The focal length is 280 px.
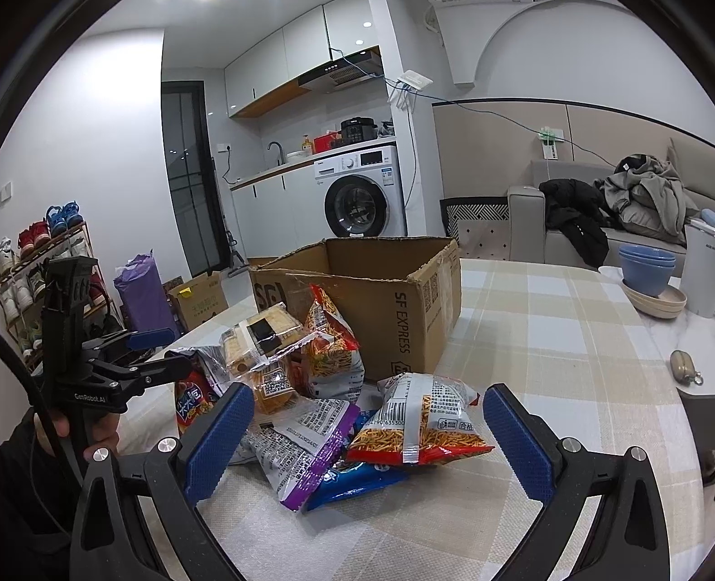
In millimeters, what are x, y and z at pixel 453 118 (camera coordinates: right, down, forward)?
(792, -1491, 1947)

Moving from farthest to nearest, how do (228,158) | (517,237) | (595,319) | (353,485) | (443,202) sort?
(228,158)
(443,202)
(517,237)
(595,319)
(353,485)

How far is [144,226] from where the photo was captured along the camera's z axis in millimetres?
1361

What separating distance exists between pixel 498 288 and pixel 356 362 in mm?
305

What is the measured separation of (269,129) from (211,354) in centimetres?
344.1

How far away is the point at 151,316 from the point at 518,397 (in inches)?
62.22

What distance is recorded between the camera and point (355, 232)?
2.099 meters

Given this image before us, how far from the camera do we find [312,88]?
6.907 feet

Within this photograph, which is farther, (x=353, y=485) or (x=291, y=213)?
(x=291, y=213)

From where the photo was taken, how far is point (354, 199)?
6.757ft

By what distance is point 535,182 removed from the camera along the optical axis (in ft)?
5.682

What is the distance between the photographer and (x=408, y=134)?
5.277 ft

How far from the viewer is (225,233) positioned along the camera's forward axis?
113.25 inches

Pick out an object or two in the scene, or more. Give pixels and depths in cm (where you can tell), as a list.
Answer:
- red noodle-snack bag (424,426): 14.1 cm
- small tan pouch (684,365)
- white kettle (705,267)
- blue pack (356,480): 13.7 cm

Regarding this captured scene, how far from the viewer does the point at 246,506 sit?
0.443 ft

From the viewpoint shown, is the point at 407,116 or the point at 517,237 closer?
the point at 517,237

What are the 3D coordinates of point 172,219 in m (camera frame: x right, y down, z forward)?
(-1.255, -0.497, 1.535)

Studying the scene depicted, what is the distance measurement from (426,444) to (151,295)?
153.9 centimetres
